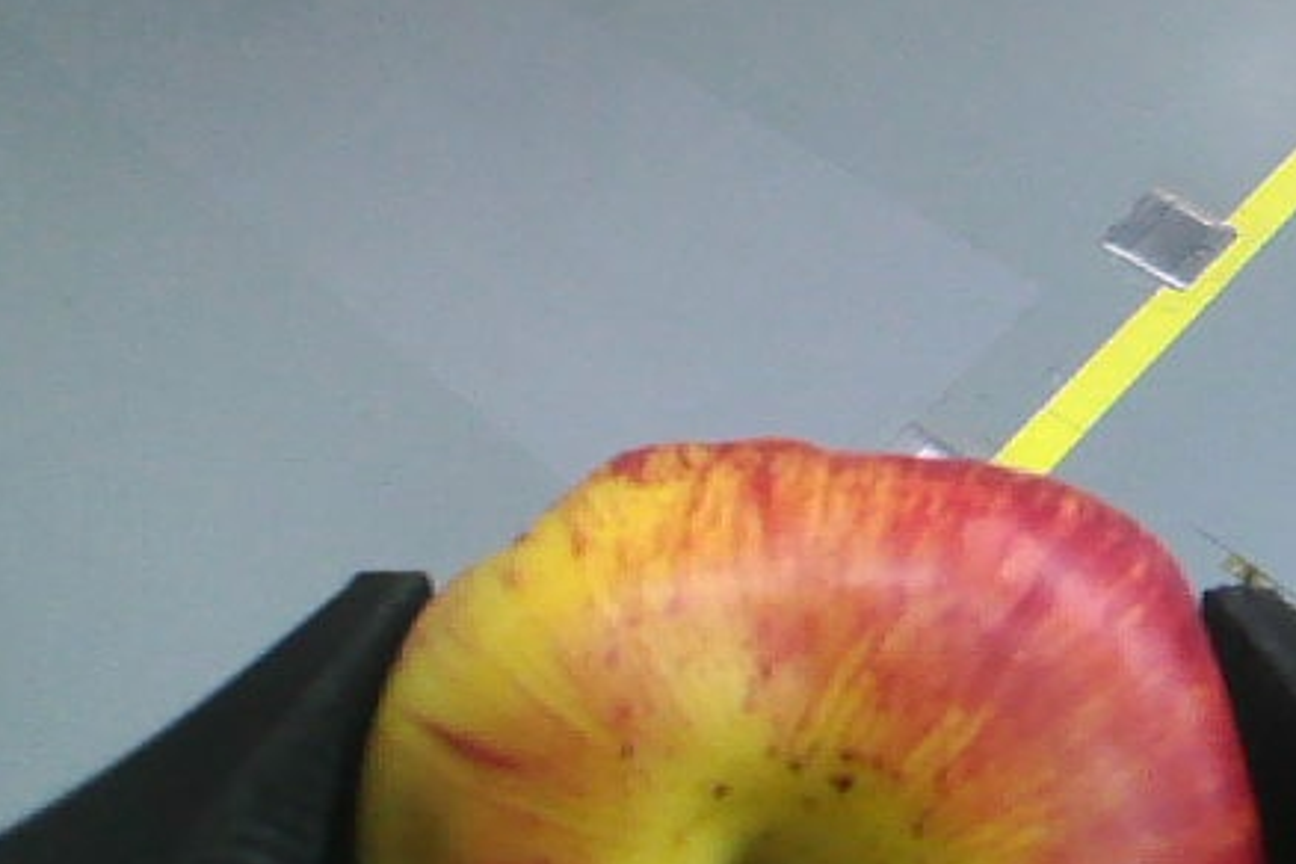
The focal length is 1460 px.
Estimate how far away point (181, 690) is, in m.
1.384
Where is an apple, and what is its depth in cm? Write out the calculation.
Position in the image: (818, 764)
Opposite edges: (368, 758), (1241, 758)
Span in the image = 1241 − 368 = 873 px
Actual span ≈ 6.0 cm
Distance = focal length × actual span / span in the image = 1460 × 6.0 / 873 = 10.0 cm
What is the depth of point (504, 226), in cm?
177.6
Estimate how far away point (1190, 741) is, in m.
0.101
